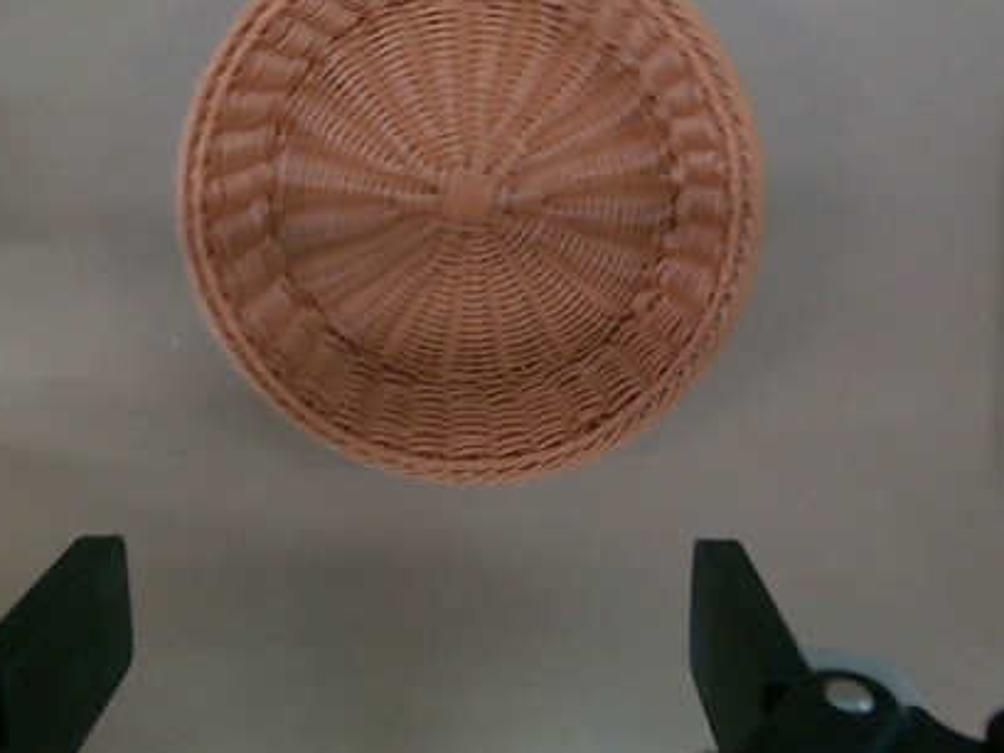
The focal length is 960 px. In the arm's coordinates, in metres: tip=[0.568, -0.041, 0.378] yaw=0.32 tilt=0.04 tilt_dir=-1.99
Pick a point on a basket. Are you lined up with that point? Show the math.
Basket: pixel (468, 185)
Going straight down, the gripper lands at: (478, 213)
Error right in the image: about -0.005 m
Error up in the image: about 0.015 m
Image right, in the arm's axes = (cos(yaw), sin(yaw)) = (cos(0.32), sin(0.32)) = (0.949, 0.315)
Image up, in the arm's axes = (-sin(yaw), cos(yaw)) = (-0.315, 0.949)
Move = error right * image right + error up * image up = -0.005 * (0.949, 0.315) + 0.015 * (-0.315, 0.949) = (-0.009, 0.013) m
New position = tip + move = (0.568, -0.041) + (-0.009, 0.013) = (0.559, -0.028) m
Length of the move = sqrt((-0.009)^2 + 0.013^2) = 0.016 m
Lined up (within 0.02 m)? 0.016 < 0.02, so yes
